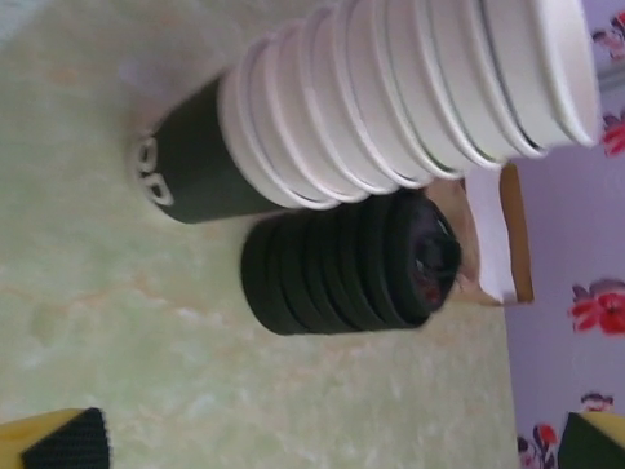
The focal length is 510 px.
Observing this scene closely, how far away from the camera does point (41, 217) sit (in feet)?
0.837

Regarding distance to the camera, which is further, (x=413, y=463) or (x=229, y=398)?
(x=413, y=463)

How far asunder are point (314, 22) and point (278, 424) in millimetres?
263

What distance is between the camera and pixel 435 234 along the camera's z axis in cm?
31.5

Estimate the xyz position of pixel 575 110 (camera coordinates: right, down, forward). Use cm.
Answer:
(8.4, -3.9, 15.9)

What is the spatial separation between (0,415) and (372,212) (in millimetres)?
208

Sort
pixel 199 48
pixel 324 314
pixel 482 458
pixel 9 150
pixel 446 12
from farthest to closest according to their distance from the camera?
pixel 482 458 → pixel 199 48 → pixel 324 314 → pixel 9 150 → pixel 446 12

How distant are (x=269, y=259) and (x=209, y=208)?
2.91 inches

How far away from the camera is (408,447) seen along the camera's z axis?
0.476 m

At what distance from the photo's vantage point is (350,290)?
0.294 meters

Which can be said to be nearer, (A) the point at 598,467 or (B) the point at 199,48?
(A) the point at 598,467

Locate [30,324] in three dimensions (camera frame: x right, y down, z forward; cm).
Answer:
(-13.3, 4.3, 24.1)

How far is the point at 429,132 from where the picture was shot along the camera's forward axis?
0.602 feet

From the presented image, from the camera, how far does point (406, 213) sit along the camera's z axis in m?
0.292

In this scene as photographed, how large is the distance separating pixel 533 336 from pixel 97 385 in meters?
0.698

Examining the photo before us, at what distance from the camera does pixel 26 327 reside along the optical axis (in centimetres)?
23.9

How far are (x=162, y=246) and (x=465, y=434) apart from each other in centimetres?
43.9

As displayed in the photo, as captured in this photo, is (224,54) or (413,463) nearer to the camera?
(224,54)

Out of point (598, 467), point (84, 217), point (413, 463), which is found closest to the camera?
point (598, 467)

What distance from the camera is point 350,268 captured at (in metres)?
0.291

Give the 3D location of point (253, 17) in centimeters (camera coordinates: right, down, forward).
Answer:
(-4.8, -17.7, 41.8)

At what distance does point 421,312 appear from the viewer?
0.296m

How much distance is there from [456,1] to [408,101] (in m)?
0.035
